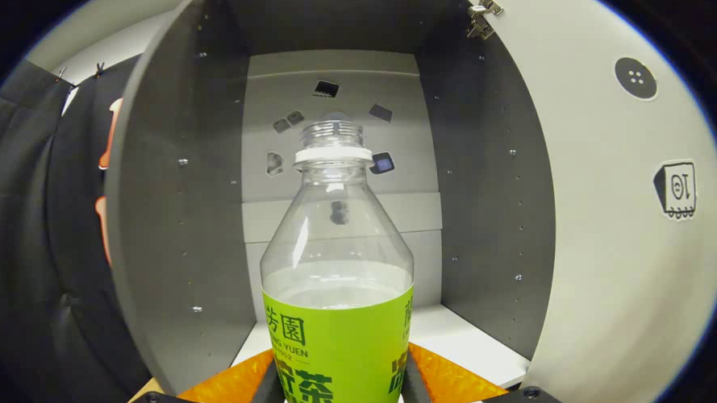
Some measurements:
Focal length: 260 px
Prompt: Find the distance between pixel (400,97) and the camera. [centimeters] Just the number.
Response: 49.5

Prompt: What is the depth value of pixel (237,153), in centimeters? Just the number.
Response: 40.5

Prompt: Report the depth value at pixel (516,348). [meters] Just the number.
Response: 0.210

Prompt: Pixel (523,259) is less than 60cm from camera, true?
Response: yes

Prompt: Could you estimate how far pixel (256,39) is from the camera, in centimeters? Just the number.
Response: 39.9

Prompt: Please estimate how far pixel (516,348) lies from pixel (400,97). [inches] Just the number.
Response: 20.8

